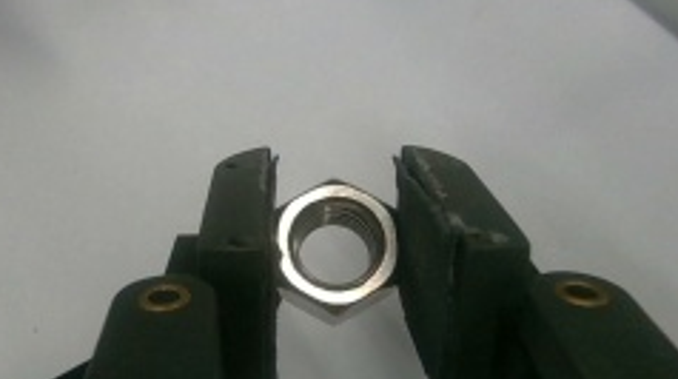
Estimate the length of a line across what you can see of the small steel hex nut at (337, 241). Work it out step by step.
Actual span ≈ 2.1 cm
Edge pixels: (337, 183), (337, 323)
Apparent span = 323 - 183 = 140 px
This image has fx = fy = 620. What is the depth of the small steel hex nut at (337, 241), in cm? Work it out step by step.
Depth = focal length × actual span / apparent span = 620 × 2.1 / 140 = 9.3 cm
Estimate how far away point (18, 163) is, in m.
0.166
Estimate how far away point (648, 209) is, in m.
0.126
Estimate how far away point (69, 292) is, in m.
0.148
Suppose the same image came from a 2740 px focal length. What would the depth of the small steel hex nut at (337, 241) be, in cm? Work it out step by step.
Depth = focal length × actual span / apparent span = 2740 × 2.1 / 140 = 41.1 cm
